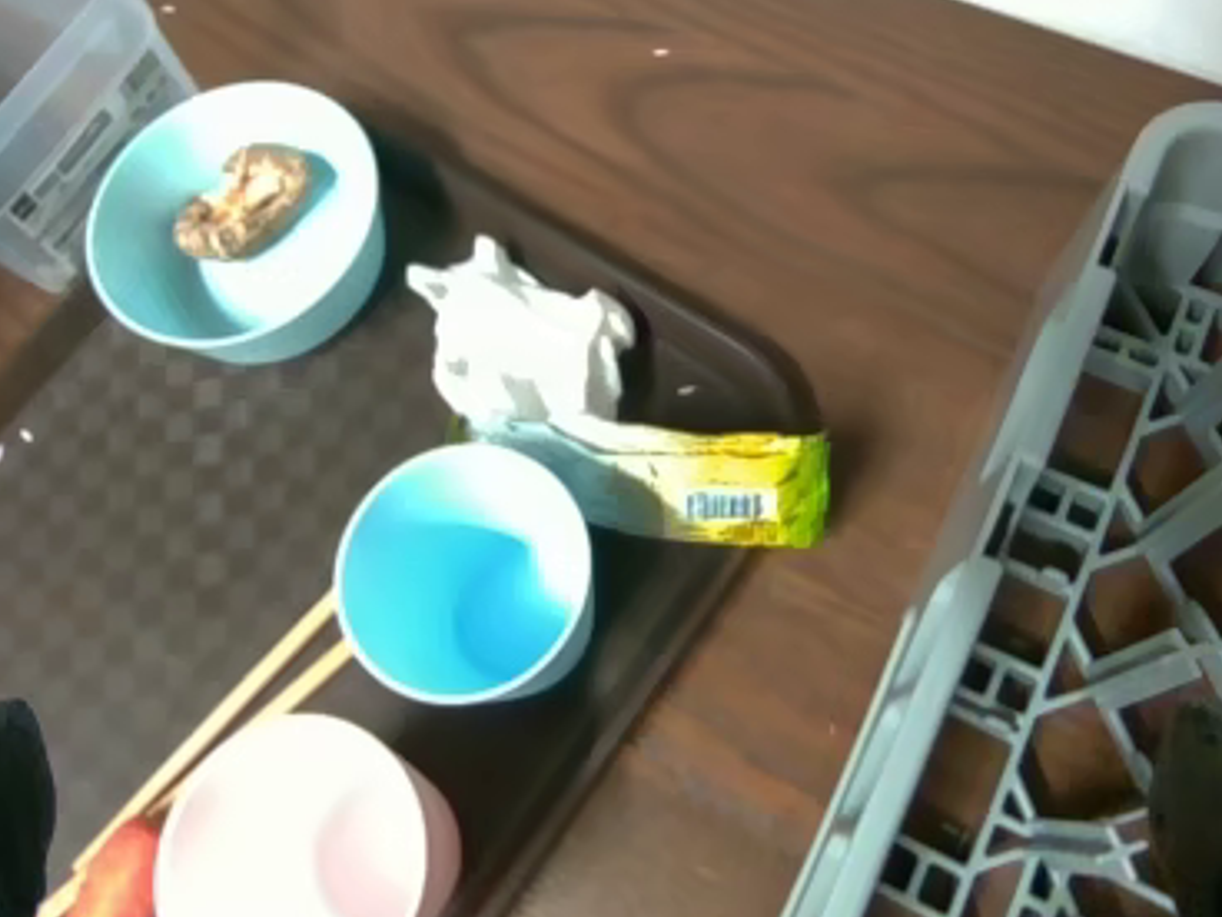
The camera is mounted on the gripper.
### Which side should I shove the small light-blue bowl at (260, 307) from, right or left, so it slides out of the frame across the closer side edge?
right

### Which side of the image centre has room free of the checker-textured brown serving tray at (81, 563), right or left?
right

